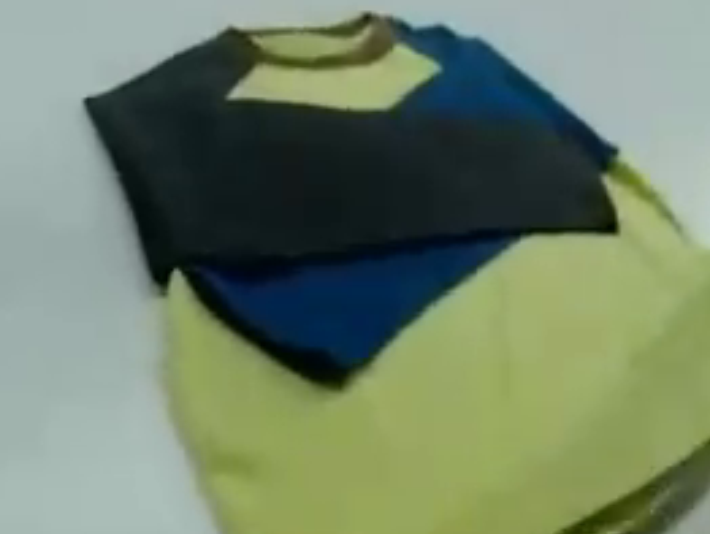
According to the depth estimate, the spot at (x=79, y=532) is 0.180 m from the camera.
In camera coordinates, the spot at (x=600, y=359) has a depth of 0.284 m.
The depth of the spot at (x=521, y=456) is 0.238 m.
